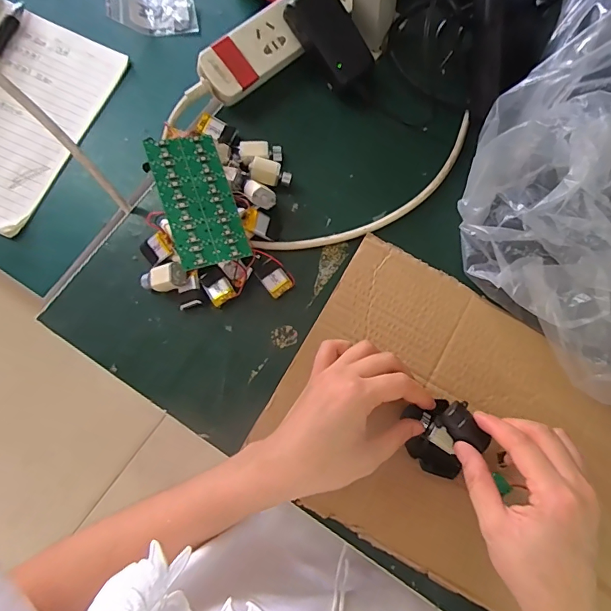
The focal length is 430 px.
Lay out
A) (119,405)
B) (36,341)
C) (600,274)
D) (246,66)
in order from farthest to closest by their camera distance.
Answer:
1. (119,405)
2. (36,341)
3. (246,66)
4. (600,274)

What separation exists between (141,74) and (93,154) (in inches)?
3.73

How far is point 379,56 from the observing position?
41.5cm

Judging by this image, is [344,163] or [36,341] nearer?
[344,163]

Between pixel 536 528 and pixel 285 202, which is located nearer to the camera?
pixel 536 528

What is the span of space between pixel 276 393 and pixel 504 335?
0.647 feet

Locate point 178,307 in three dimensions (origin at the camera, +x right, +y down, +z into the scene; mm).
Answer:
(-102, 1, 383)

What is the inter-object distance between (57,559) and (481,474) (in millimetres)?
293

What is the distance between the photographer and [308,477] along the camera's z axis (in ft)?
0.939

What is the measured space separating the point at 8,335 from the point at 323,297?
146.9 centimetres

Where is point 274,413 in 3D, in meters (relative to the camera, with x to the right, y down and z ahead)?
(-0.021, 0.087, 0.357)

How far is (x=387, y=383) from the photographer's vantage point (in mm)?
294

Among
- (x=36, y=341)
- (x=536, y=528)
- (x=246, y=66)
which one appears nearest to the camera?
(x=536, y=528)

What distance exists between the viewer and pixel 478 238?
321 mm

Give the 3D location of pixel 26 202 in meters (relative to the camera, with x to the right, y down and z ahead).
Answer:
(-0.238, -0.092, 0.418)

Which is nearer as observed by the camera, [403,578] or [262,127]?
[403,578]

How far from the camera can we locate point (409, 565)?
32.1 cm

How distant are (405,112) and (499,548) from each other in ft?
1.222

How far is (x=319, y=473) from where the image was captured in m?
0.285

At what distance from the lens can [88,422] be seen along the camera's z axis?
1.736 meters

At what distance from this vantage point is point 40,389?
5.380ft

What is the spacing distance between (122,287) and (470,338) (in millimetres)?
299

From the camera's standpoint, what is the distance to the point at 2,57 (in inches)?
17.58
